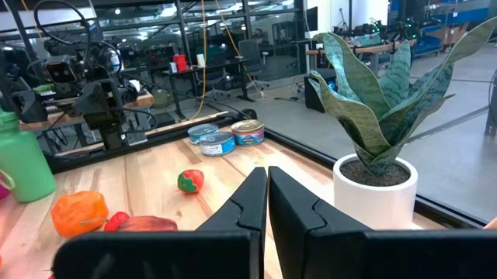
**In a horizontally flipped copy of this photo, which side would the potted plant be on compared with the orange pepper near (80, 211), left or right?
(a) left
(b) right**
a

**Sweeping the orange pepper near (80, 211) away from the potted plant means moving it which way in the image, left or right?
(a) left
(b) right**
a

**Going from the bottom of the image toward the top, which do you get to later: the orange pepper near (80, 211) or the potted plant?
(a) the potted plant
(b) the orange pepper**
a

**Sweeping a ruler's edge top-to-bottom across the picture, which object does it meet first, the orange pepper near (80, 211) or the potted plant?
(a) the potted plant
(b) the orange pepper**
a

